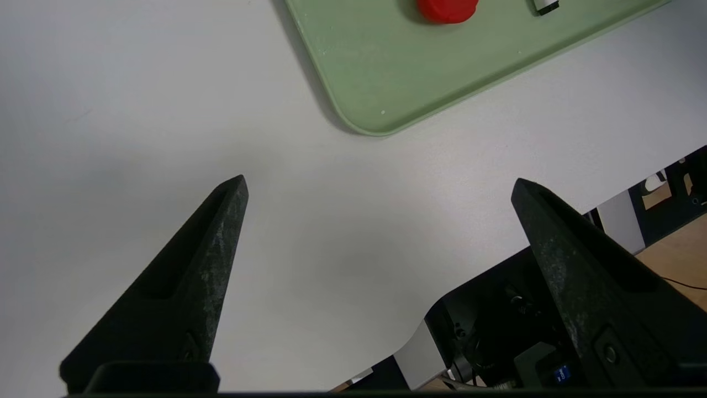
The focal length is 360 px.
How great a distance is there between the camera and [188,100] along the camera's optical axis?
0.773ft

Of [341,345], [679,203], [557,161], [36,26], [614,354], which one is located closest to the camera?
[614,354]

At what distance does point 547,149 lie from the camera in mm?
300

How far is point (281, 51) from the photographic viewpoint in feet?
0.802

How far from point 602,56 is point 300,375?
0.364 meters

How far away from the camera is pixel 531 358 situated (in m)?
0.414

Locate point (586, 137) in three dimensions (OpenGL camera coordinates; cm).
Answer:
(20.3, 5.5, -30.7)

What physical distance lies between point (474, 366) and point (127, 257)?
408 millimetres

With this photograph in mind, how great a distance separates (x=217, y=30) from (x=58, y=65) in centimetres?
9.8

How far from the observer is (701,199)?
0.478 meters

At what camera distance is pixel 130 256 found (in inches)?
9.43

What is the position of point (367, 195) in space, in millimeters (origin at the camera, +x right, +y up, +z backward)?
(11, 5, -271)

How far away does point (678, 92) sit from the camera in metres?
0.322

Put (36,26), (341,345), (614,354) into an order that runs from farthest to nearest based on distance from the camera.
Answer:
(341,345) → (36,26) → (614,354)

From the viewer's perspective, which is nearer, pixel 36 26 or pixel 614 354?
pixel 614 354

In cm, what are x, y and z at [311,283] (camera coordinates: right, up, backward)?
(-3.2, -6.2, -27.0)

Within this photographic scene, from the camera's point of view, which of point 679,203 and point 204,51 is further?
point 679,203

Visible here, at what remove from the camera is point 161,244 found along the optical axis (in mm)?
243

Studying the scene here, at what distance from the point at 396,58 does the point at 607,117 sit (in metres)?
0.200

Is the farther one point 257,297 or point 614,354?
point 257,297

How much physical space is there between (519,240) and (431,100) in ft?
0.470

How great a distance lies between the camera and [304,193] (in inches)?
10.25

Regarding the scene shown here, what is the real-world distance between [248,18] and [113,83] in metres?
0.096
